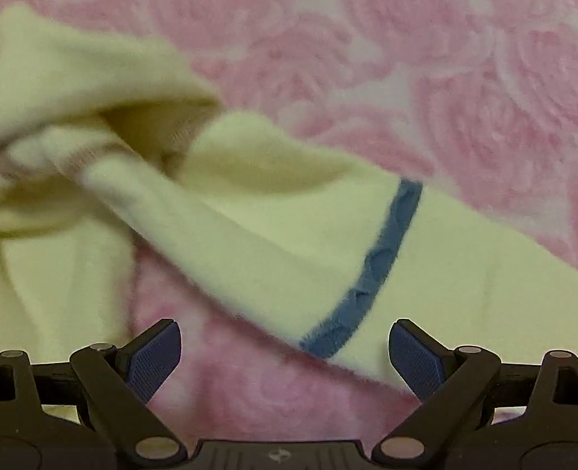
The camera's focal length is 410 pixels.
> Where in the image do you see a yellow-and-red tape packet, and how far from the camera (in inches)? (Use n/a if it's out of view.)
n/a
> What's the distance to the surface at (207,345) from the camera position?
Measured from the camera, the surface at (207,345) is 8.2 in away.
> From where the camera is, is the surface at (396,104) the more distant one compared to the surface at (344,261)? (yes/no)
yes
